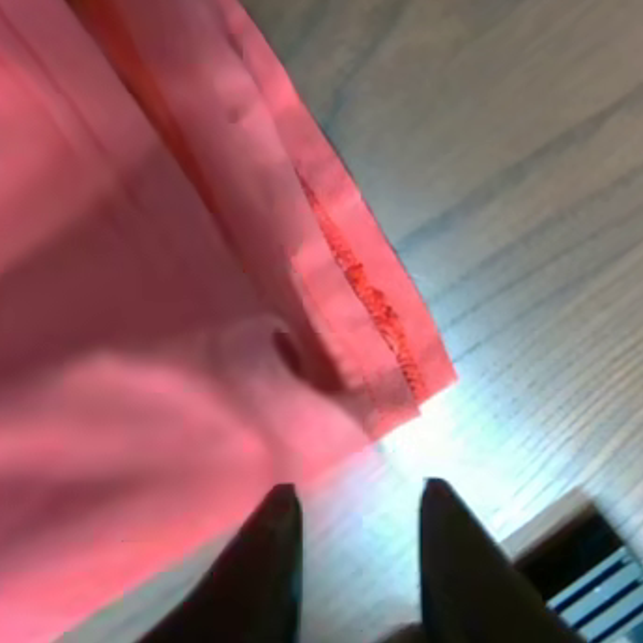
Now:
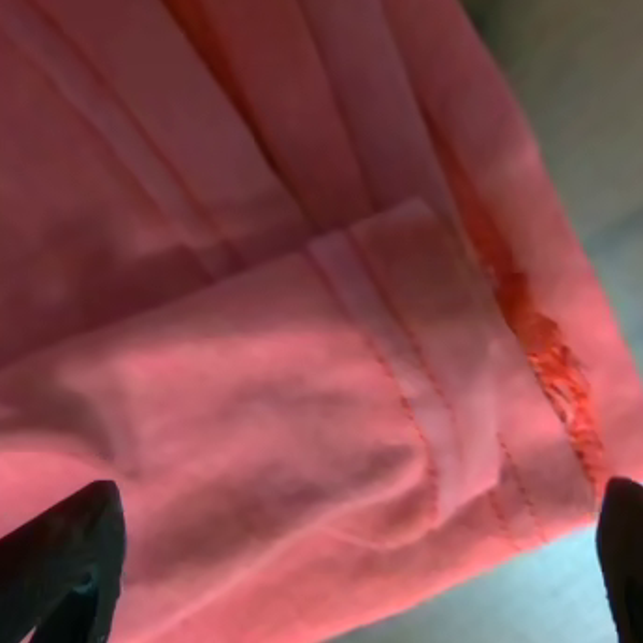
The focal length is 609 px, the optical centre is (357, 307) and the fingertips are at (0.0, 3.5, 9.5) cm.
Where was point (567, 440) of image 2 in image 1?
[397, 366]
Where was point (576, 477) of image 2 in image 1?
[404, 388]
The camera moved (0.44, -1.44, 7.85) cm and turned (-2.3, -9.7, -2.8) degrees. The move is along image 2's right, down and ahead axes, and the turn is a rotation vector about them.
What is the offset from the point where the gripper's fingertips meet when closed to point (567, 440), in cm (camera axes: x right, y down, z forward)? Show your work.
Same point in image 1: (397, 366)
Lens distortion: small
With the camera's turn undone = (397, 366) rotated by (2.3, 9.7, 2.8) degrees = (500, 347)
Parallax in y = 347 - 440 = -93 px
Pixels from centre = 347 - 307 = 40 px
Depth = (focal length * move down - pixels from centre * move ahead) / parallax = (609 * (-1.44) - 40 * 7.85) / (-93) = (-876.96 - 314) / (-93) = -1190.96 / (-93) = 12.8 cm
Right of the camera = (x - centre x) * depth / focal length = (567 - 357) * 12.8 / 609 = 4.4 cm
Down from the camera = (y - centre y) * depth / focal length = (440 - 307) * 12.8 / 609 = 2.8 cm
From the fingertips = (right, down, depth) - fingertips = (4.4, 2.8, 12.8) - (0.0, 3.5, 9.5) = (4.4, -0.7, 3.3) cm
Would closing now pinch that exact spot? no
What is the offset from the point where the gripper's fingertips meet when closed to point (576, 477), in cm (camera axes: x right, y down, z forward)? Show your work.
Same point in image 1: (404, 388)
Lens distortion: small
With the camera's turn undone = (404, 388) rotated by (2.3, 9.7, 2.8) degrees = (506, 370)
Parallax in y = 370 - 477 = -107 px
Pixels from centre = 370 - 307 = 63 px
Depth = (focal length * move down - pixels from centre * move ahead) / parallax = (609 * (-1.44) - 63 * 7.85) / (-107) = (-876.96 - 494.55) / (-107) = -1371.51 / (-107) = 12.8 cm
Right of the camera = (x - centre x) * depth / focal length = (576 - 357) * 12.8 / 609 = 4.6 cm
Down from the camera = (y - centre y) * depth / focal length = (477 - 307) * 12.8 / 609 = 3.6 cm
From the fingertips = (right, down, depth) - fingertips = (4.6, 3.6, 12.8) - (0.0, 3.5, 9.5) = (4.6, 0.1, 3.3) cm
Would closing now pinch that exact spot? no
